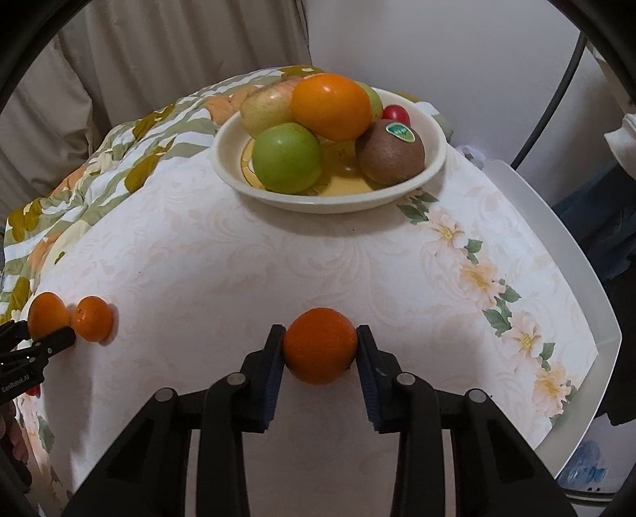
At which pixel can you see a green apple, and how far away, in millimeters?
(286, 158), 146 millimeters

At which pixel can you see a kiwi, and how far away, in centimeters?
[392, 153], 14.1 centimeters

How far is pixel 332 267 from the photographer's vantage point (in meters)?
0.155

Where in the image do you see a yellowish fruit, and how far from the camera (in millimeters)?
(264, 109), 156 millimeters

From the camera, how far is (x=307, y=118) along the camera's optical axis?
13.4 cm

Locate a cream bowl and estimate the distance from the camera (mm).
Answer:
(318,205), 135 mm

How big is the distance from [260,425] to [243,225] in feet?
0.477

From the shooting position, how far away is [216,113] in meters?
0.586

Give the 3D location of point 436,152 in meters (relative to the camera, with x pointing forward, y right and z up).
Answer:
(0.156, 0.091, 0.092)

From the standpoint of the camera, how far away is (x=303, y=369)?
0.320 ft

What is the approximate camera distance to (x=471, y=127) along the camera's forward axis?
0.516m

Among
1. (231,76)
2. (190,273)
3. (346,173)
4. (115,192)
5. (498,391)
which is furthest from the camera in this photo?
(231,76)

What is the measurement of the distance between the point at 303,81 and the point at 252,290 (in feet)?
0.484

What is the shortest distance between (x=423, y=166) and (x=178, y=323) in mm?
203

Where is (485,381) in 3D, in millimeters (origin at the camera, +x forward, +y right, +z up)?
(111, 102, -67)

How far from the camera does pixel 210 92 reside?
75.7cm

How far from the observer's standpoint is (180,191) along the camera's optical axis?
0.204 meters

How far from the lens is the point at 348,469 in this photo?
0.099 m

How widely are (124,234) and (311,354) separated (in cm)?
22.7

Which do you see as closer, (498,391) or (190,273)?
(498,391)

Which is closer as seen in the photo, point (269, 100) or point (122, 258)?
point (269, 100)
